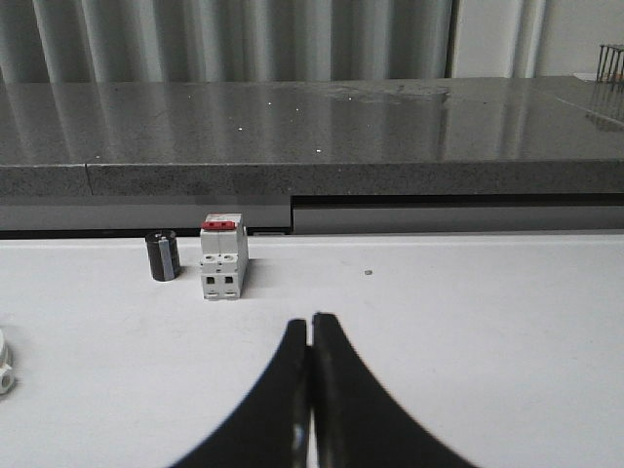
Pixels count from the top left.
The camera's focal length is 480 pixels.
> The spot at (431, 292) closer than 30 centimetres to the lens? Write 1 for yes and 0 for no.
0
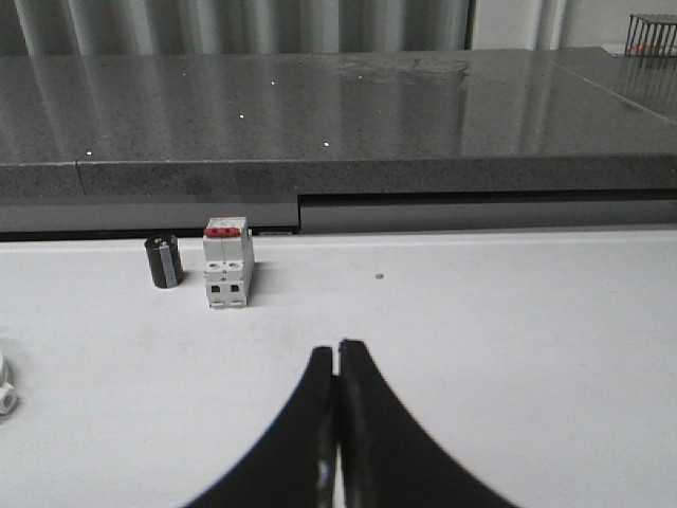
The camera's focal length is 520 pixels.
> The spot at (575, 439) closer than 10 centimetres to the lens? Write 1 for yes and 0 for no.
0
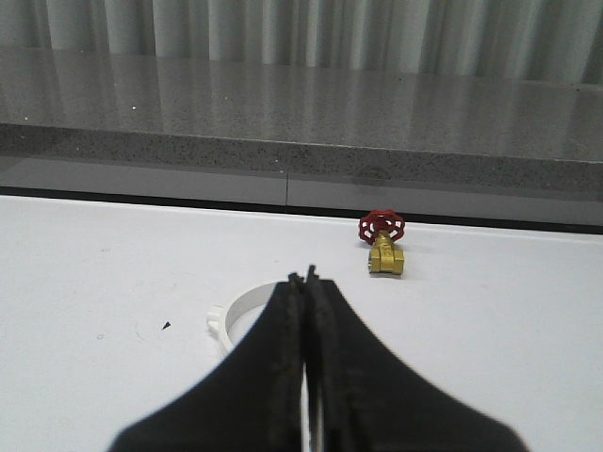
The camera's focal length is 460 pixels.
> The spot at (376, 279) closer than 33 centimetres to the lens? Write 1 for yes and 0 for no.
0
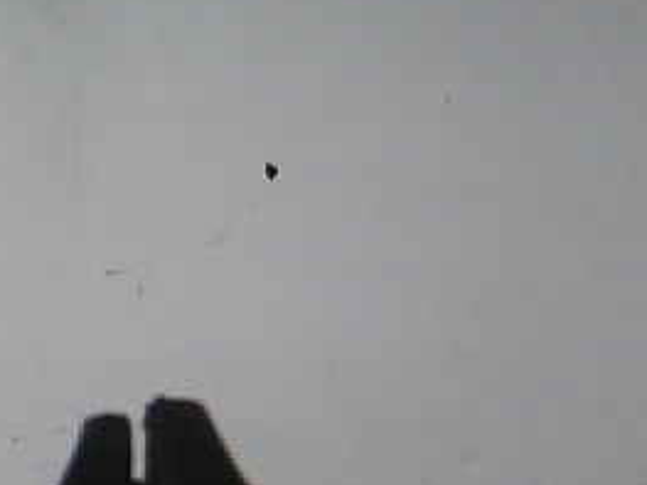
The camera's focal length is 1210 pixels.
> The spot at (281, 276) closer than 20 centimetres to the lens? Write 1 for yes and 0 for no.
0
